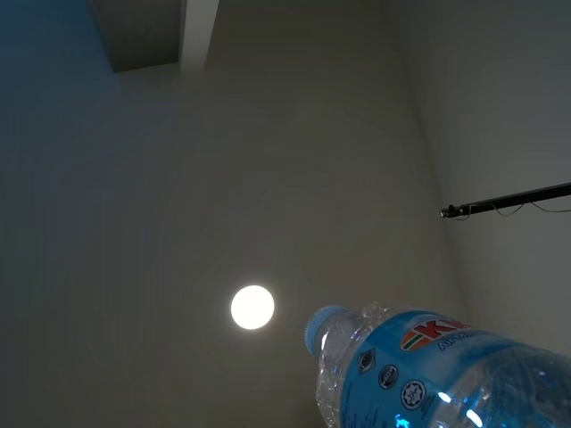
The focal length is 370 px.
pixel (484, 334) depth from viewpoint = 8 cm
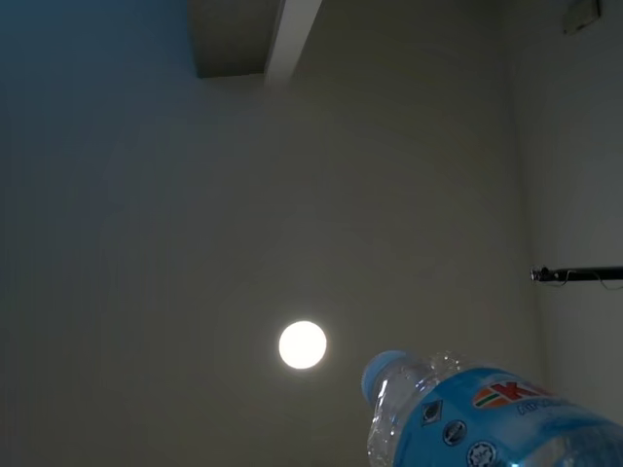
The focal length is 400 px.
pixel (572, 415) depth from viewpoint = 9 cm
